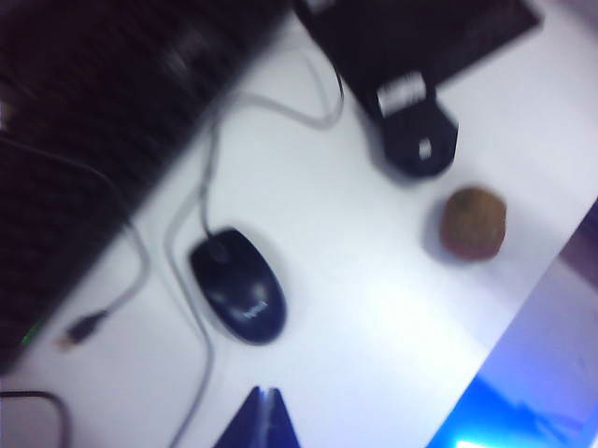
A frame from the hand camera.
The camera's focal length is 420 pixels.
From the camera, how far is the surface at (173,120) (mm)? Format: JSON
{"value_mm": 392}
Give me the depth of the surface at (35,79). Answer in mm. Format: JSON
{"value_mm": 380}
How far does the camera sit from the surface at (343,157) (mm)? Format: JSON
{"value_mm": 440}
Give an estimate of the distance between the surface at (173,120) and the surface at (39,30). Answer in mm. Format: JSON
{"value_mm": 159}
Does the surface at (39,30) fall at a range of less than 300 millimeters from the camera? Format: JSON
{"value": false}
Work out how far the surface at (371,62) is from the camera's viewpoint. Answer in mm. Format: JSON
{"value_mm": 467}
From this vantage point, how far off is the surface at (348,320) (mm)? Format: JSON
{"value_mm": 398}
